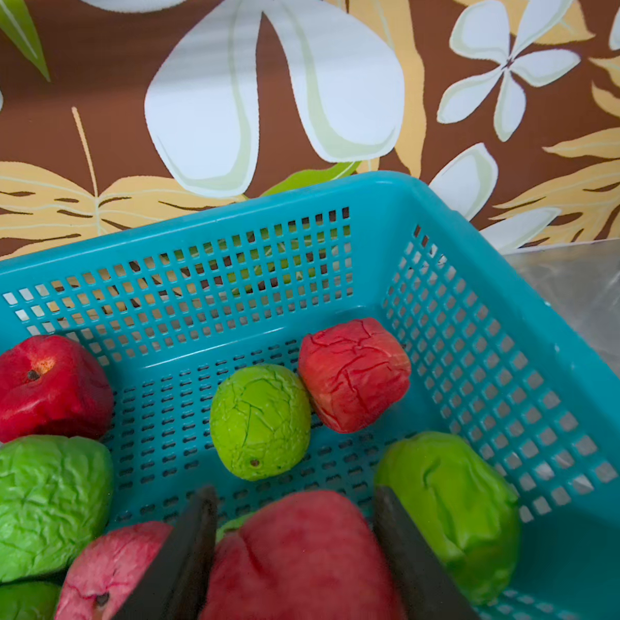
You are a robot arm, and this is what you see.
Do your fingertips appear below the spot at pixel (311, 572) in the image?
no
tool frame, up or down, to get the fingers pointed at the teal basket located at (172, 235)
up
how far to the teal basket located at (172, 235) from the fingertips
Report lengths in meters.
0.187 m
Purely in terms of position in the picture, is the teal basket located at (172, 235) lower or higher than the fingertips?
higher
